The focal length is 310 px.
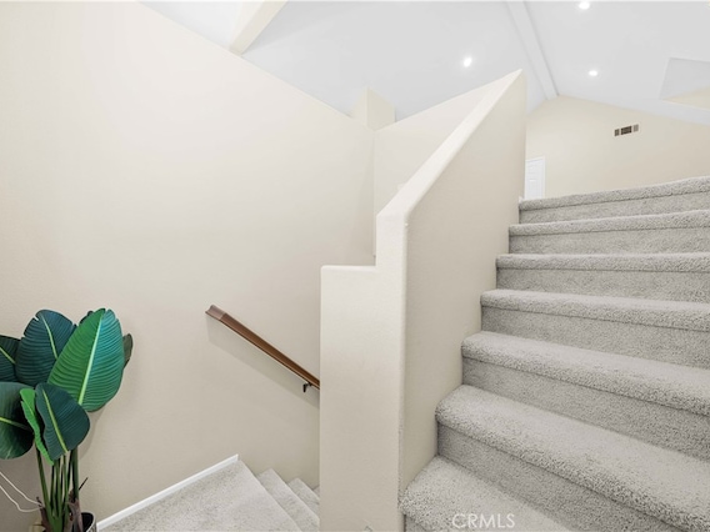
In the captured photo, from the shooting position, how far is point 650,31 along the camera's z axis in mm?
3321

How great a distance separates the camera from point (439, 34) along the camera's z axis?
144 inches

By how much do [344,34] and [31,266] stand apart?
3251 millimetres

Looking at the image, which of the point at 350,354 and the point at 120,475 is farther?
the point at 120,475

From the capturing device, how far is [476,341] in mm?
1264

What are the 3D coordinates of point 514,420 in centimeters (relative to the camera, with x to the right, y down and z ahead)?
(52, 51, 100)

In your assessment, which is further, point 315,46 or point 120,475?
point 315,46

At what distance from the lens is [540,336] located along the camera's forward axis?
127 cm

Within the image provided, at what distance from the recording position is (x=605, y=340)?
1125 millimetres

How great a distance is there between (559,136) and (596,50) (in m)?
1.57

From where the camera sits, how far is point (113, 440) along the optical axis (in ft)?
5.28

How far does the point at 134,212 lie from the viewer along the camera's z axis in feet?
5.51

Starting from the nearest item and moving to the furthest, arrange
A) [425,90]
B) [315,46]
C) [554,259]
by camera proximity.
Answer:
[554,259], [315,46], [425,90]

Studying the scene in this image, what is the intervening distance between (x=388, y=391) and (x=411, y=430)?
0.15 metres

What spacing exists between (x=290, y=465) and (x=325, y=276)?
77.1 inches

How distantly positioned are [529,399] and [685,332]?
53cm

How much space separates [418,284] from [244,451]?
6.26 feet

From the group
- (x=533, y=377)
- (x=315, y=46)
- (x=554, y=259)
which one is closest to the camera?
(x=533, y=377)

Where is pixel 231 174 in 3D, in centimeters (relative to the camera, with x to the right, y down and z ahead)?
(-80, -60, 204)

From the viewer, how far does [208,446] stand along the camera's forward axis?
6.44 feet

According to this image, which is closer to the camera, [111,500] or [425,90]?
[111,500]

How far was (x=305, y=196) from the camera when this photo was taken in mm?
2443

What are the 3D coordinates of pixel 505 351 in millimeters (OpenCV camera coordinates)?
(571, 324, 1158)
